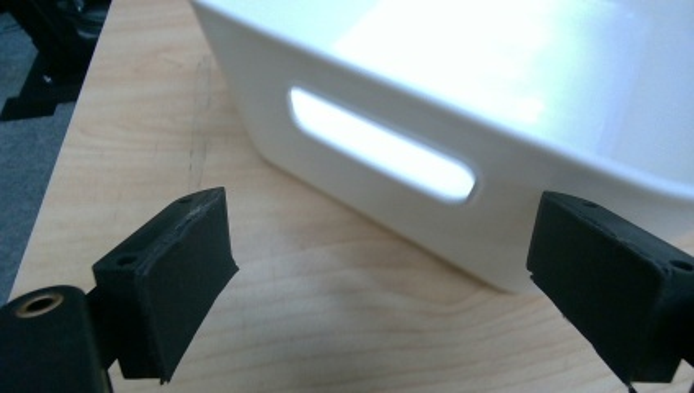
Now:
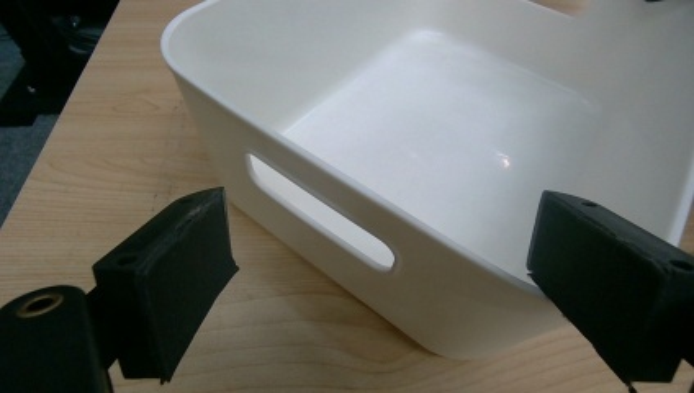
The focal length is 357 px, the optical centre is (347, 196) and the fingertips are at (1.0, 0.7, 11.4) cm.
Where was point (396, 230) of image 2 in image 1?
[483, 145]
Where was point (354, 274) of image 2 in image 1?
[412, 213]
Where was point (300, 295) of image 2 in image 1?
[351, 242]
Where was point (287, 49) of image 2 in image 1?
out of view
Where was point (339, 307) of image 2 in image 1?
[392, 251]
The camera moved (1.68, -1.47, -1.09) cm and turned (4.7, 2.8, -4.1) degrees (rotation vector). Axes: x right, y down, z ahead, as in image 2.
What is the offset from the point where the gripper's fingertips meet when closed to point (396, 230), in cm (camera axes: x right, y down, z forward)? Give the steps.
Match in image 1: (483, 145)
Lens distortion: small
Corrected for the turn = (483, 145) rotated by (-4.7, -2.8, 4.1) degrees = (465, 184)
Shift in x = 465 - 396 = 69 px
Pixels from centre = 465 - 347 = 118 px
Depth = (focal length · move right - pixels from centre · move ahead) / shift = (357 · 1.68 - 118 · (-1.09)) / 69 = (599.76 - (-128.62)) / 69 = 728.38 / 69 = 10.6 cm
Right of the camera = (x - centre x) · depth / focal length = (396 - 347) · 10.6 / 357 = 1.5 cm
Down from the camera = (y - centre y) · depth / focal length = (230 - 196) · 10.6 / 357 = 1.0 cm
From the fingertips = (right, down, depth) - fingertips = (1.5, 1.0, 10.6) - (1.0, 0.7, 11.4) = (0.5, 0.3, -0.8) cm
Between the fingers? yes
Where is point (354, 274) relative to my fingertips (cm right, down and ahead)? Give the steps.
Match in image 1: (412, 213)
Lens distortion: small
Corrected for the turn = (412, 213) rotated by (-4.7, -2.8, 4.1) degrees = (392, 246)
Shift in x = 392 - 354 = 38 px
Pixels from centre = 392 - 347 = 45 px
Depth = (focal length · move right - pixels from centre · move ahead) / shift = (357 · 1.68 - 45 · (-1.09)) / 38 = (599.76 - (-49.05)) / 38 = 648.81 / 38 = 17.1 cm
Right of the camera = (x - centre x) · depth / focal length = (354 - 347) · 17.1 / 357 = 0.3 cm
Down from the camera = (y - centre y) · depth / focal length = (274 - 196) · 17.1 / 357 = 3.7 cm
From the fingertips = (right, down, depth) - fingertips = (0.3, 3.7, 17.1) - (1.0, 0.7, 11.4) = (-0.7, 3.0, 5.7) cm
Between the fingers? no
